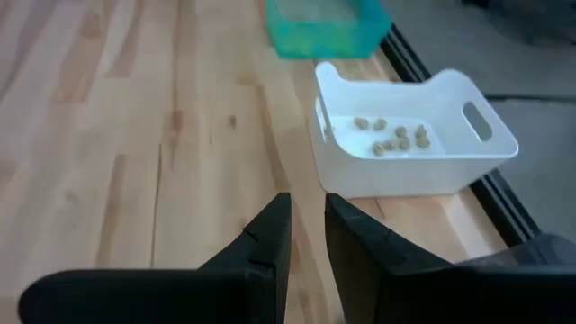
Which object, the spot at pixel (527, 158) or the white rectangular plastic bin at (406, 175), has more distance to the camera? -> The spot at pixel (527, 158)
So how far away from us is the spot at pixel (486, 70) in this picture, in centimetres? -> Approx. 211.0 centimetres
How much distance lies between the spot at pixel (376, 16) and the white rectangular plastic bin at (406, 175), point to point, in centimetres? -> Approx. 31.9 centimetres
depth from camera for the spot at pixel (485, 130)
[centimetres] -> Approx. 32.7 centimetres
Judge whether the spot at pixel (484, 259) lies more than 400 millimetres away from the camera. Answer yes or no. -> No
